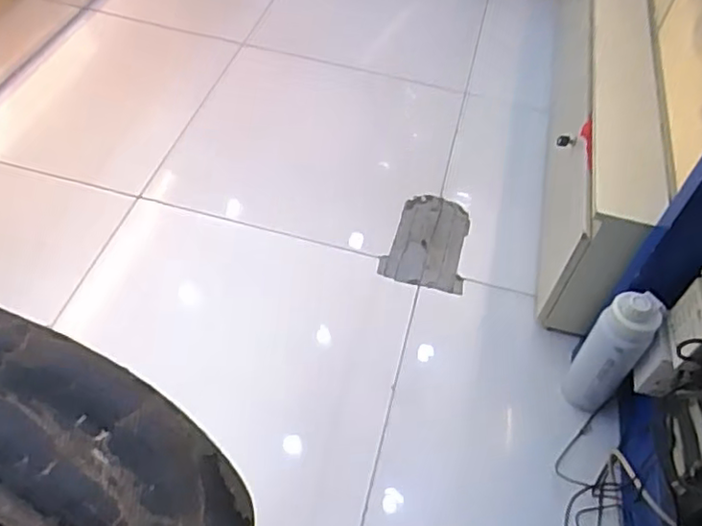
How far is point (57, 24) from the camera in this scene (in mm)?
1591

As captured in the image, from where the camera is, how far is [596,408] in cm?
106.2

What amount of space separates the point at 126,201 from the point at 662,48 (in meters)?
1.193

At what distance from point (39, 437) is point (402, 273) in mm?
1008

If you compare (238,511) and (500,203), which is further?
(500,203)

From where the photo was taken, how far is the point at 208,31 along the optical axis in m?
1.721

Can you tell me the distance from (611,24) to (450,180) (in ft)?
2.101

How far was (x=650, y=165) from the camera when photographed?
1481 mm

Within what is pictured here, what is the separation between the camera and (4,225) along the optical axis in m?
1.381

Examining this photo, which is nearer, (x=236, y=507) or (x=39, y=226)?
(x=236, y=507)

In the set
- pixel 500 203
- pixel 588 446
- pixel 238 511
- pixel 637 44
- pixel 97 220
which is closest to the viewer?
pixel 238 511

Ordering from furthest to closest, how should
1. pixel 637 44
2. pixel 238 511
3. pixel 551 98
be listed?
pixel 551 98, pixel 637 44, pixel 238 511

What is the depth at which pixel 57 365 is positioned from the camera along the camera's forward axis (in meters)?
0.281

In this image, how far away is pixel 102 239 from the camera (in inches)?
54.74

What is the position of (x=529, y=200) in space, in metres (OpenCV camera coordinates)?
(0.553, -0.194, 1.946)

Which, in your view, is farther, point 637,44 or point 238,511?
point 637,44

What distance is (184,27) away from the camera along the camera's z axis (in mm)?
1707

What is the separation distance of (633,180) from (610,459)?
77.0cm

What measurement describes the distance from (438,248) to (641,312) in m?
0.461

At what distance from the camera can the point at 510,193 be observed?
1960 millimetres

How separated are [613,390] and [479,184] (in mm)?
1051

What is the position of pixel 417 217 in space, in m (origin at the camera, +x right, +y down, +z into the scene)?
(0.143, -0.098, 1.356)

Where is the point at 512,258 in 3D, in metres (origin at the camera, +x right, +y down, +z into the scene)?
(0.514, -0.014, 2.004)
